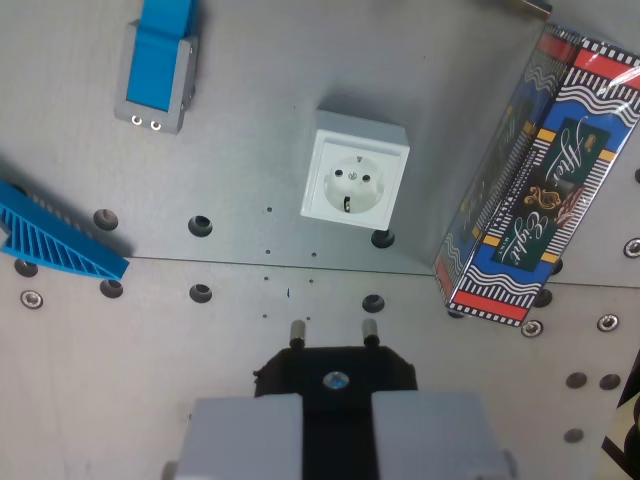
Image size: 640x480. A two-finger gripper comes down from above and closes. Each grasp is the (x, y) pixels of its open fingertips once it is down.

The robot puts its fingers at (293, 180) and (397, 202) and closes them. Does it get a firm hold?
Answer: Yes

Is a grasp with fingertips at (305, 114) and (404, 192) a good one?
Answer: Yes

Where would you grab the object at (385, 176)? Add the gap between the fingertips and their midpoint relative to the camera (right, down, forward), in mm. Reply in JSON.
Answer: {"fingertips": [[293, 156], [408, 178]], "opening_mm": 82, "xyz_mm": [16, -54, 417]}

